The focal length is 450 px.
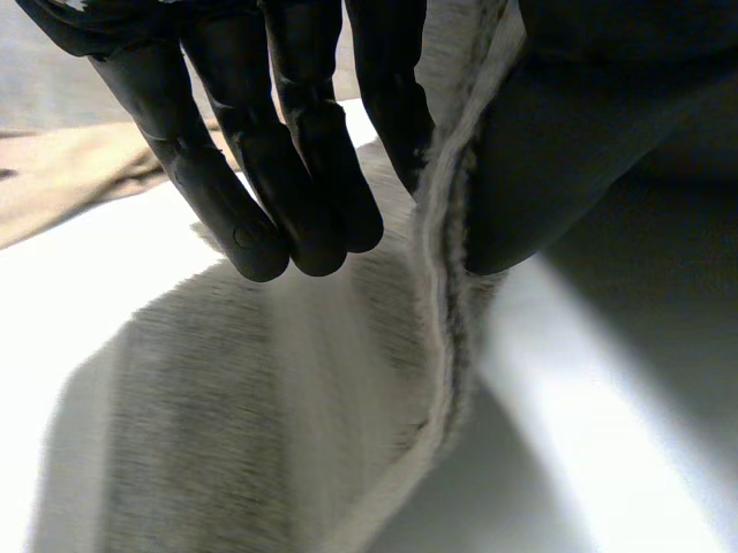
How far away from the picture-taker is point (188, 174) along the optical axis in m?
0.117
